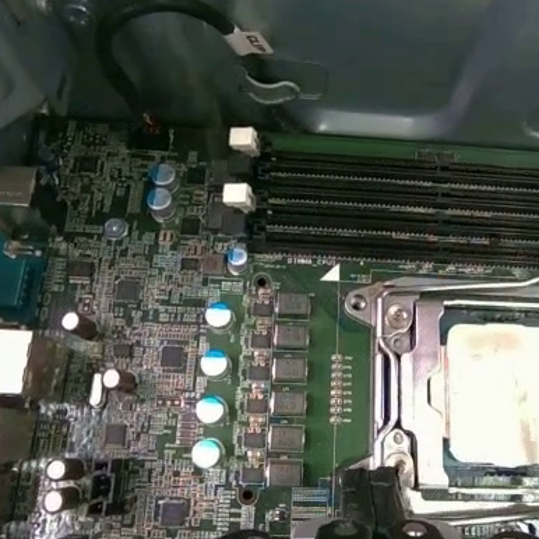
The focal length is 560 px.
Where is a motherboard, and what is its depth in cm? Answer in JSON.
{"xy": [168, 355], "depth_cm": 17.6}
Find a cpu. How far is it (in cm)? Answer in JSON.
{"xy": [510, 395], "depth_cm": 17.4}
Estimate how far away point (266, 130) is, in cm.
20.3
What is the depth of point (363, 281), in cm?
19.0
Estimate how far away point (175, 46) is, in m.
0.162
